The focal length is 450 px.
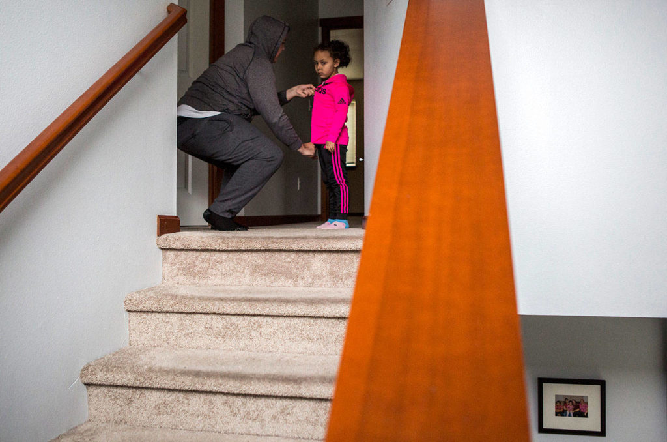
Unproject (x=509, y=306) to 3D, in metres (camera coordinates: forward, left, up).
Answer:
(0.31, -0.12, -0.06)

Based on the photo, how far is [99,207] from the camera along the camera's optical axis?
52.3 inches

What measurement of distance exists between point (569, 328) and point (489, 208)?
2.02m

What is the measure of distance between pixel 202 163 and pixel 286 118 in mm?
1005

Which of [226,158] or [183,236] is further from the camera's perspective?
[226,158]

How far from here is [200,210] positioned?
293 cm

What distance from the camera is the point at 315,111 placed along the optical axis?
268cm

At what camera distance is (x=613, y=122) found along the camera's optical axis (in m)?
1.22

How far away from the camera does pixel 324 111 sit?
8.69ft

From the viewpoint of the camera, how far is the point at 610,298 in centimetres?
124

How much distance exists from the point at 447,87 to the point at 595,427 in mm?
2155

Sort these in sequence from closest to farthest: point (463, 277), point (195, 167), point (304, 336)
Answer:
1. point (463, 277)
2. point (304, 336)
3. point (195, 167)

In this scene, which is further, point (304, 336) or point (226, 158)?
point (226, 158)

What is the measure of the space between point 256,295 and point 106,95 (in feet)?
2.34

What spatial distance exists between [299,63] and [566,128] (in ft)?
12.3

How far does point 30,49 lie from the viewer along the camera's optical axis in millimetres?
1080

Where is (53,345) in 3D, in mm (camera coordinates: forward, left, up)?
(1133, 700, -312)

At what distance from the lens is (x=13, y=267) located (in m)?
1.02

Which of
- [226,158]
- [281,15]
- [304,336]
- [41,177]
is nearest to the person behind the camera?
[41,177]

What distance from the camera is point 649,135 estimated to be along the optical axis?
1.21m

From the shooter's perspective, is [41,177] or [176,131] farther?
[176,131]

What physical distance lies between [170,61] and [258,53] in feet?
1.81

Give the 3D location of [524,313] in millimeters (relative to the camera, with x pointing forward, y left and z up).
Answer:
(1250, -528, -255)
